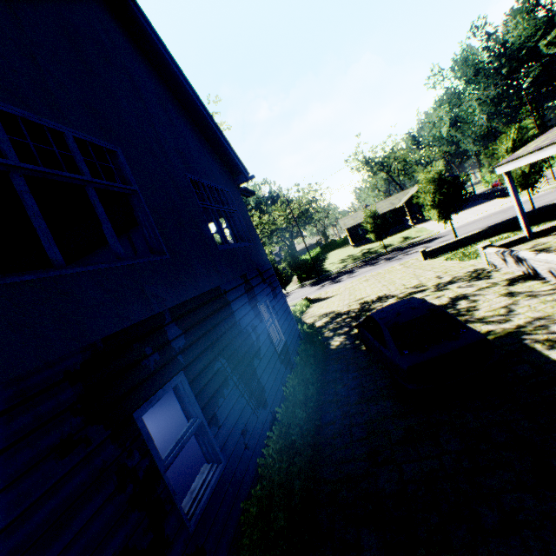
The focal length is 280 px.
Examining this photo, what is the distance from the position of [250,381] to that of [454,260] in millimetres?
17151

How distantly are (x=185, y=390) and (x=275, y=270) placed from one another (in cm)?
2383

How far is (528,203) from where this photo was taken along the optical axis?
93.0 feet

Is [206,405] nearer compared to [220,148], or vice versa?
[206,405]

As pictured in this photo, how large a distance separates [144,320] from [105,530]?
2.19m

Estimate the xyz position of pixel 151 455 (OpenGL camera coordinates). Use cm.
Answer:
(-145, -204, -319)

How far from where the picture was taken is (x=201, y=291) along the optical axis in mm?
5516

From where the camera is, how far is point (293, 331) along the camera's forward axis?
1028cm

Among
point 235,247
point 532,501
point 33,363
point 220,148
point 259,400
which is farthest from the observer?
point 220,148

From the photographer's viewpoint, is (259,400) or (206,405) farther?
(259,400)

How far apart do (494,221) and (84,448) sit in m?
33.7

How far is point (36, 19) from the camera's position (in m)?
4.14

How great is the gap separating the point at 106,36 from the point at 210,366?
7127mm

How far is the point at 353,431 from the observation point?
5.97 metres

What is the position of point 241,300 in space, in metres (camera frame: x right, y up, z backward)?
(-0.94, -0.56, -7.07)

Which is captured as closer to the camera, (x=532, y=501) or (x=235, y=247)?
(x=532, y=501)

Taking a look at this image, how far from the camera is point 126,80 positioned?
5.91m

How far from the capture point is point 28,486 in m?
2.15

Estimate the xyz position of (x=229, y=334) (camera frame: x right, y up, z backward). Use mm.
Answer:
(-1020, -1204, -5883)

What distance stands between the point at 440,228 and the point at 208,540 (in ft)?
136

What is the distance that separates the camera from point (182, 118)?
8.11 metres

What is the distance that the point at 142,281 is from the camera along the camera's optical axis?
13.5 feet

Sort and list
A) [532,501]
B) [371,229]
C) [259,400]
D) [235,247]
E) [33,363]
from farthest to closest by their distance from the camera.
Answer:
[371,229], [235,247], [259,400], [532,501], [33,363]
